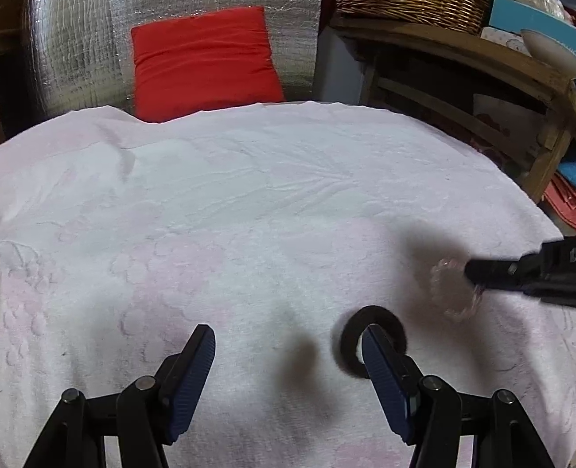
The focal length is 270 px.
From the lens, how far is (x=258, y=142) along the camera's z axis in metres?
0.369

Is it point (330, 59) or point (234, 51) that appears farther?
point (330, 59)

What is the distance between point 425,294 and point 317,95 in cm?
99.1

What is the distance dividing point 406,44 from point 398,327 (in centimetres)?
71.5

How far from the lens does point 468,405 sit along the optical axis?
6.0 centimetres

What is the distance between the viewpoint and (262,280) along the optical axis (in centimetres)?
19.0

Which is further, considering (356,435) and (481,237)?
(481,237)

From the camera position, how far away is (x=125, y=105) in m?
0.723

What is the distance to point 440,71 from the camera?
73.3cm

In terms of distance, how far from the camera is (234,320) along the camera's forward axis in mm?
167

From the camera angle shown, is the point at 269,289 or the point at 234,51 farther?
the point at 234,51

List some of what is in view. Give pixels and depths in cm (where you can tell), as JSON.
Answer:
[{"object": "white towel", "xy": [242, 220], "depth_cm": 23.4}, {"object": "red cushion", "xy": [202, 61], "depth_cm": 59.2}, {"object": "wooden shelf", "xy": [464, 48]}]

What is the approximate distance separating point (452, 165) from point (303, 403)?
0.410 meters

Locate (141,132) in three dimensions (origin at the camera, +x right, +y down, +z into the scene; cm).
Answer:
(-26.2, -18.8, 41.6)

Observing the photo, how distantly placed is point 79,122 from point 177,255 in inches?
16.92

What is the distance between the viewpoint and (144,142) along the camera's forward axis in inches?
15.43

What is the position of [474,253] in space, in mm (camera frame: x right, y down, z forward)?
(188, 15, 228)

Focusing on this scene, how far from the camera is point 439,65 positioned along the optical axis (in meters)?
0.725
